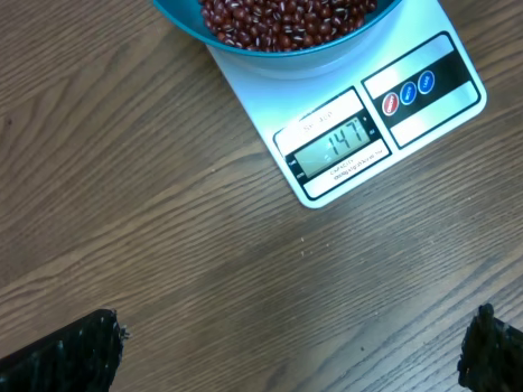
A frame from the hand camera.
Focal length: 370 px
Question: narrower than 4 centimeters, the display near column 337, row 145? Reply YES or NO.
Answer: YES

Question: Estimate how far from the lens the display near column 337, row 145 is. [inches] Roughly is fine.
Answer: around 10 inches

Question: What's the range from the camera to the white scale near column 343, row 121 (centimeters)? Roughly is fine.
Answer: around 26 centimeters

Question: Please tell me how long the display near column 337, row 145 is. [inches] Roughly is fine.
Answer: around 2 inches

